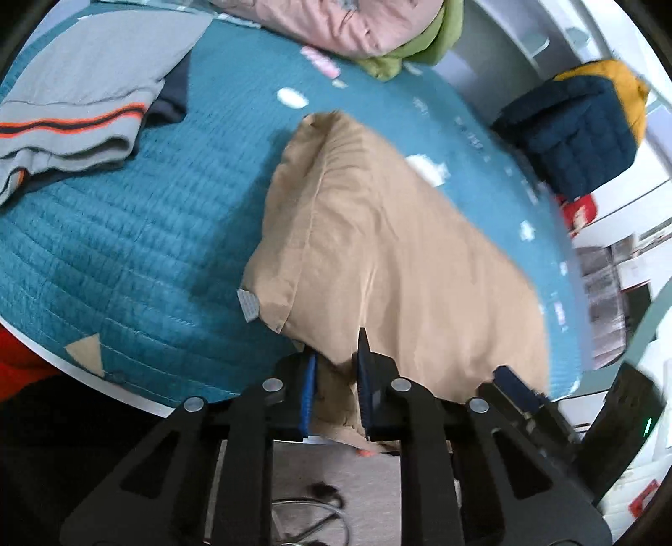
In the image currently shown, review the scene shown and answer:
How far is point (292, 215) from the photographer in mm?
117

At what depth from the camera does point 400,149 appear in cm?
34.7

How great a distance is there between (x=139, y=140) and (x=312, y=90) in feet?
0.799

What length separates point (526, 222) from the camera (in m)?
0.642

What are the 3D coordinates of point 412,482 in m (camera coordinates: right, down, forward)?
(0.016, 0.045, 0.039)

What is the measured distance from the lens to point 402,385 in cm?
7.2

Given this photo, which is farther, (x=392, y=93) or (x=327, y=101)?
(x=392, y=93)

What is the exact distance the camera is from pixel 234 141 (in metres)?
0.204

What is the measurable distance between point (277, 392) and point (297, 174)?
15.2 centimetres

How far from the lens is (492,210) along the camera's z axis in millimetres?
478

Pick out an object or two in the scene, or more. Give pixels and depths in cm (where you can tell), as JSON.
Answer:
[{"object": "large tan garment", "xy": [386, 251], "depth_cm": 14.8}, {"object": "pink garment", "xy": [337, 21]}]

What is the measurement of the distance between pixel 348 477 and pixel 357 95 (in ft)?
2.914

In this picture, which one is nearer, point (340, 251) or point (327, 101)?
point (340, 251)

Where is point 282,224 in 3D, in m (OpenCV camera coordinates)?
(-0.025, -0.021, 0.116)

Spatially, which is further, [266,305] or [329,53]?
[329,53]

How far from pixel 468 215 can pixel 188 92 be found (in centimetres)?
44.7

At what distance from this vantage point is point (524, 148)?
30.48 inches

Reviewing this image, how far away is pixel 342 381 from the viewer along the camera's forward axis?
10.3 centimetres
